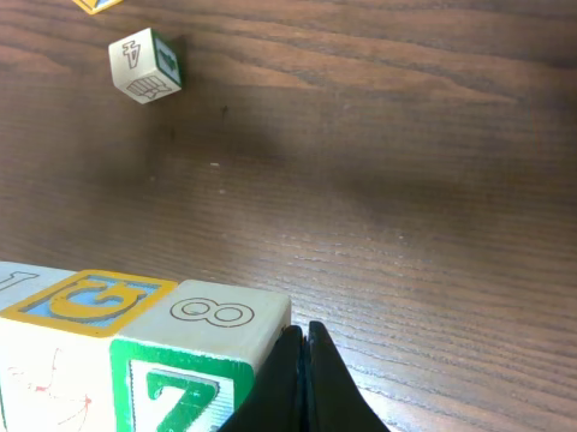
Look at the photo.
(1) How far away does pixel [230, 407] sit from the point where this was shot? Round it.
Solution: 0.08 m.
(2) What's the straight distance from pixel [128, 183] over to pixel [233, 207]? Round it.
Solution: 0.08 m.
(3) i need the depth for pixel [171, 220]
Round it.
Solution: 0.24 m.
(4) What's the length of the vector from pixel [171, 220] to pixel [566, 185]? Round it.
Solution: 0.21 m.
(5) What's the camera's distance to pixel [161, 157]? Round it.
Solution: 0.25 m.
